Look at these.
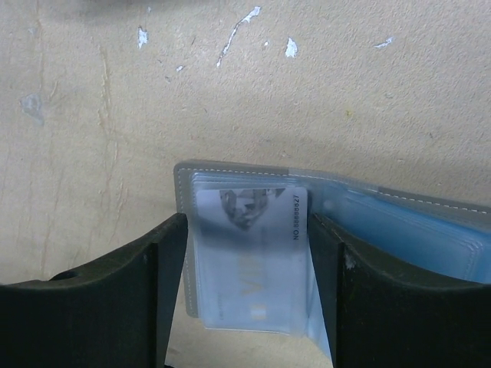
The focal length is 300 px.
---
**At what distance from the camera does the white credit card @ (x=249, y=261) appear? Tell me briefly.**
Depth: 0.159 m.

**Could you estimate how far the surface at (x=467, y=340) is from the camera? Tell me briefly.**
It's 0.047 m away.

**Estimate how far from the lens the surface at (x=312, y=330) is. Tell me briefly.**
Somewhere near 0.168 m.

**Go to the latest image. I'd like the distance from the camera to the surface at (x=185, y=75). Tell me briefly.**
Somewhere near 0.143 m.

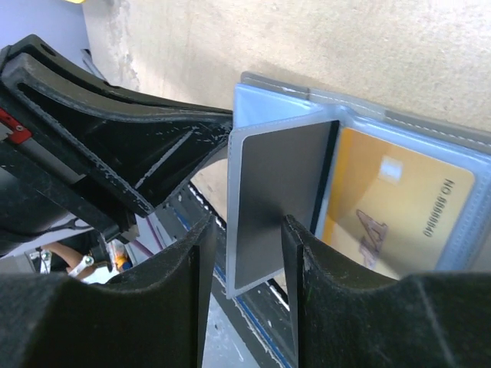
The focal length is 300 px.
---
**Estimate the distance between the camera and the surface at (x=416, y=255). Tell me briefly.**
Roughly 0.123 m.

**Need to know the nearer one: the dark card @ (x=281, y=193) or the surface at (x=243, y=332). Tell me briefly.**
the dark card @ (x=281, y=193)

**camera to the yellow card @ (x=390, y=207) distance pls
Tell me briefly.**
The yellow card @ (x=390, y=207) sits about 0.125 m away.

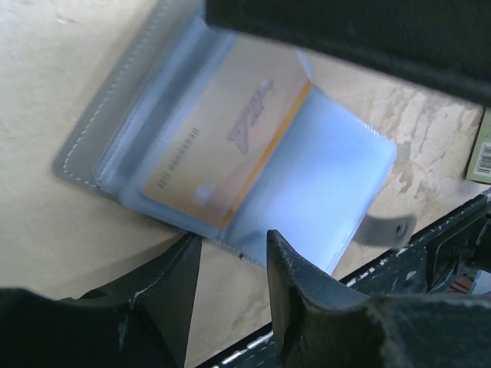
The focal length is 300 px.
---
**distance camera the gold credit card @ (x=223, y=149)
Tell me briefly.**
Somewhere near 0.128 m.

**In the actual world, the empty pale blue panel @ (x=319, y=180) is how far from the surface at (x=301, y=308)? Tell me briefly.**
approx 0.103 m

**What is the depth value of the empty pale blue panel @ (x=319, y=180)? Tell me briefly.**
About 0.159 m from the camera.

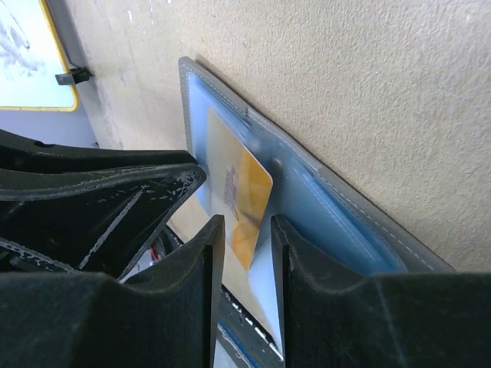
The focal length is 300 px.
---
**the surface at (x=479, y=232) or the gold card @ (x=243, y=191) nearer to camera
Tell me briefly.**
Should be the surface at (x=479, y=232).

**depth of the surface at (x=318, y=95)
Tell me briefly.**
Around 0.105 m.

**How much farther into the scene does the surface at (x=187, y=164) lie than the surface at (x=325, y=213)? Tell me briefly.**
Roughly 0.058 m.

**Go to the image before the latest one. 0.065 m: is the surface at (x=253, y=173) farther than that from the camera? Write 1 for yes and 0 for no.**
1

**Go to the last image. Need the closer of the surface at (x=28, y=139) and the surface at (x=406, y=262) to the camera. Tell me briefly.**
The surface at (x=406, y=262) is the nearer one.

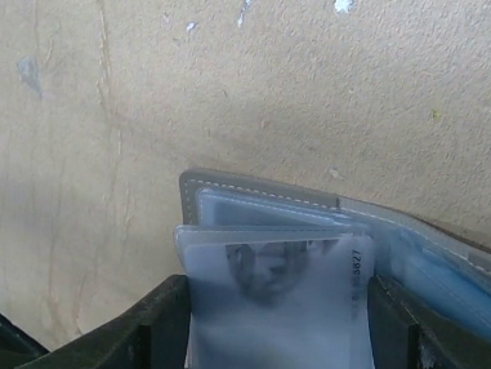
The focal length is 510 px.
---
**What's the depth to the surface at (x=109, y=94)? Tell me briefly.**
0.198 m, roughly.

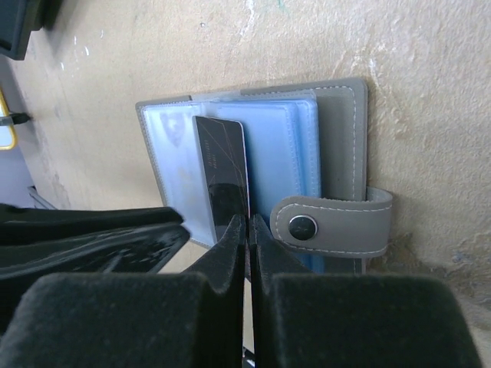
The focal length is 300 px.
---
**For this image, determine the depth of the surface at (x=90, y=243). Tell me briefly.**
Around 0.139 m.

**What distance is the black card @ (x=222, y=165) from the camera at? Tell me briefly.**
Around 0.153 m.

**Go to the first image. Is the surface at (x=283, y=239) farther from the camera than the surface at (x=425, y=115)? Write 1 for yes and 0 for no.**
1

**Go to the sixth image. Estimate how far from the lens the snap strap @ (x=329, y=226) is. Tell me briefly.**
It's 0.102 m away.

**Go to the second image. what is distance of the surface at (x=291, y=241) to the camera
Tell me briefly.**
Its depth is about 0.114 m.

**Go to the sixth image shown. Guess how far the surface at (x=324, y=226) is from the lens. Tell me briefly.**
That's 0.102 m.

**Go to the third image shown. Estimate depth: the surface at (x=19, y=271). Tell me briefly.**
I'd say 0.114 m.

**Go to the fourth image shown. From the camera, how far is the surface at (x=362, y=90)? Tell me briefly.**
That's 0.090 m.

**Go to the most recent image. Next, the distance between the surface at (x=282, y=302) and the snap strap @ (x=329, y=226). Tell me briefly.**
Close to 0.073 m.

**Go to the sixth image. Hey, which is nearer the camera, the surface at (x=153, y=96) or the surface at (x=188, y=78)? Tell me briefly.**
The surface at (x=188, y=78).

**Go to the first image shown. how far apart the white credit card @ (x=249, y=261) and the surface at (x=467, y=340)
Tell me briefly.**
Approximately 0.119 m.

